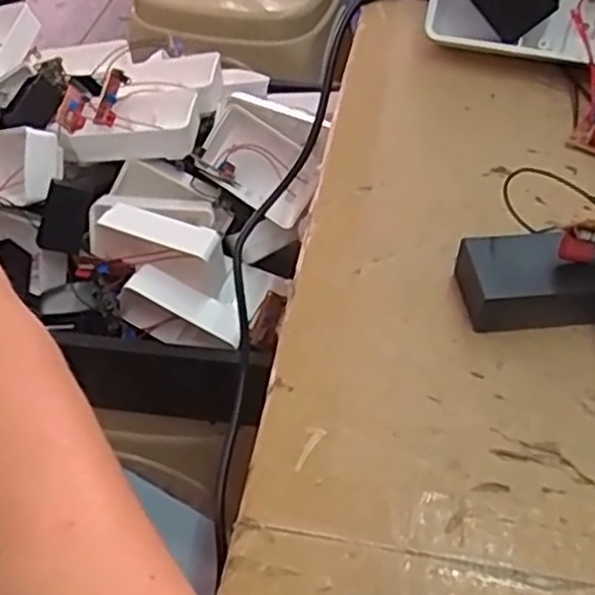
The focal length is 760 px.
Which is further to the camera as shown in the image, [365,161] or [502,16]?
[502,16]

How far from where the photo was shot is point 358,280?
27.4 cm

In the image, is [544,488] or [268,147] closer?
[544,488]

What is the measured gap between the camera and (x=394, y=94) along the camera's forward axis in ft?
1.151

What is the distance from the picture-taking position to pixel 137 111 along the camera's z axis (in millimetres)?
572

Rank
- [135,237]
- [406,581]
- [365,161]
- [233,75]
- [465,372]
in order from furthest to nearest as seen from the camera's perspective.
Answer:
[233,75], [135,237], [365,161], [465,372], [406,581]

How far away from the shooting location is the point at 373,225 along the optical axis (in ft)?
0.949

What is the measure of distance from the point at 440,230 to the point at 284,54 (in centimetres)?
79.7

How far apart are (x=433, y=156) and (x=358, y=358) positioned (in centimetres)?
10.9

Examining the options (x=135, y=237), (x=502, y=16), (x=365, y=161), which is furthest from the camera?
(x=135, y=237)

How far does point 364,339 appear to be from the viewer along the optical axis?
255 millimetres

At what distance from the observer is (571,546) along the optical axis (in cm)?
20.9

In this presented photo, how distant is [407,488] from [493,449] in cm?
2.9

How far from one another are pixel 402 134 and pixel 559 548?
18.4 cm

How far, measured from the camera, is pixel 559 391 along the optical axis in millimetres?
240

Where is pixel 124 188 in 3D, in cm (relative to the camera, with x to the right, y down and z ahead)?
(-13.0, -8.2, 56.3)

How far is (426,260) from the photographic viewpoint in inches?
11.02

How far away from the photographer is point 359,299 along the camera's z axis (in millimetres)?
269

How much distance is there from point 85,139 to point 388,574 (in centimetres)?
42.3

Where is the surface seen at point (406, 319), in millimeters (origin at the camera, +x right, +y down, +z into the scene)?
(38, 8, 265)

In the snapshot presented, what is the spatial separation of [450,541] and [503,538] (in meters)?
0.015

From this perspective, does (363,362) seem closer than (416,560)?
No

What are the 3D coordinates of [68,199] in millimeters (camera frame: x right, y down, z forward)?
(-164, -71, 537)
